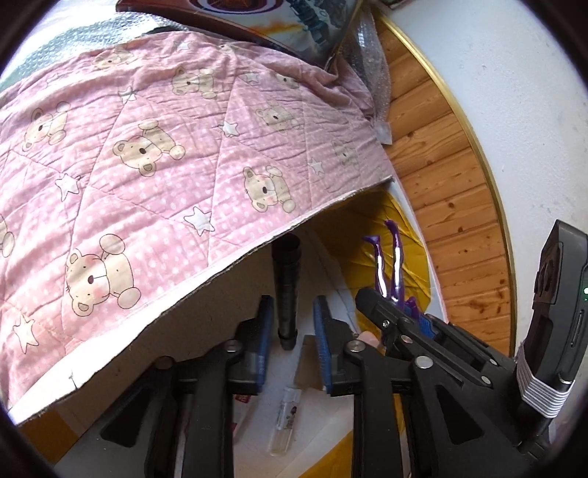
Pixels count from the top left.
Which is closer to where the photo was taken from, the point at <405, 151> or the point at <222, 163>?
the point at <222, 163>
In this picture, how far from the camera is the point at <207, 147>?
7.7in
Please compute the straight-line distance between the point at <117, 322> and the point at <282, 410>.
6.3in
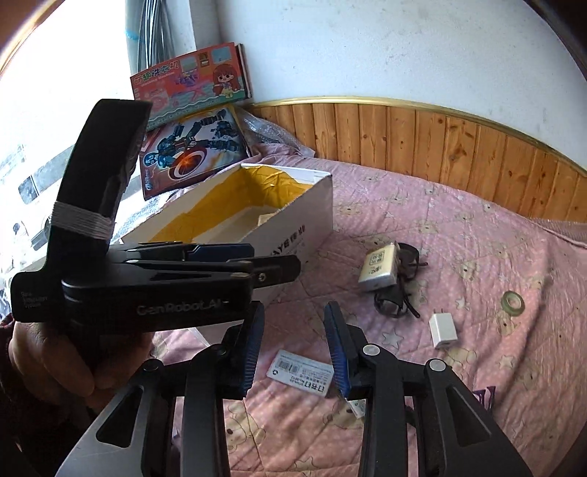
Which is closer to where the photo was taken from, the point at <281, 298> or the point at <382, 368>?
the point at <382, 368>
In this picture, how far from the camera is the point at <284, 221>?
11.5in
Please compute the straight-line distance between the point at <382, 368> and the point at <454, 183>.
26.5in
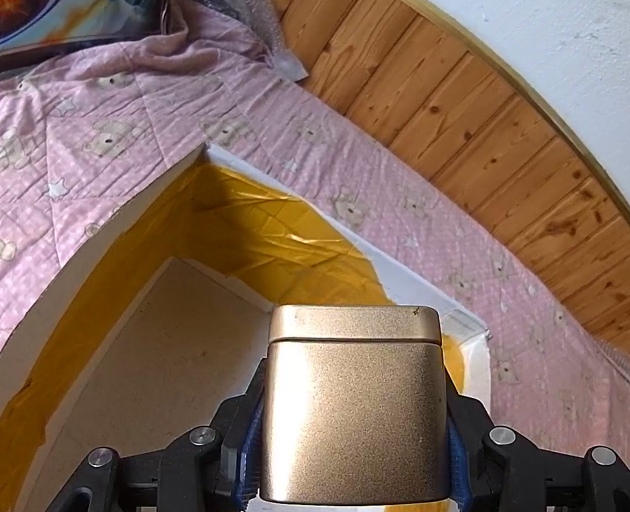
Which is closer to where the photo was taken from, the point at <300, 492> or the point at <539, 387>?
the point at <300, 492>
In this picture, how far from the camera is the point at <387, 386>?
3.2in
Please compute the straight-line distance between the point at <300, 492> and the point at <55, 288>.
4.7in
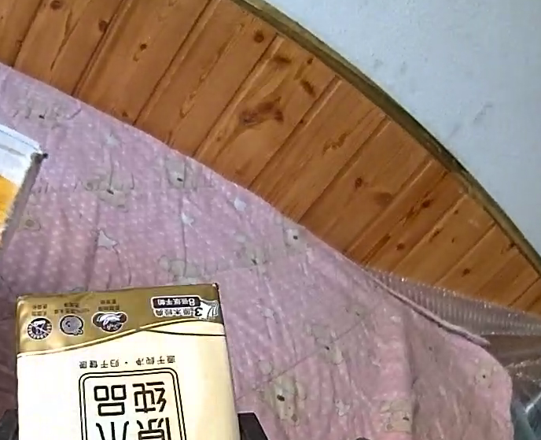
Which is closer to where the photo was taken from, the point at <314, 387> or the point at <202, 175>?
the point at <314, 387>
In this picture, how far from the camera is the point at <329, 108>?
24.4in
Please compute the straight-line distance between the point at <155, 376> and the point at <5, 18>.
22.6in
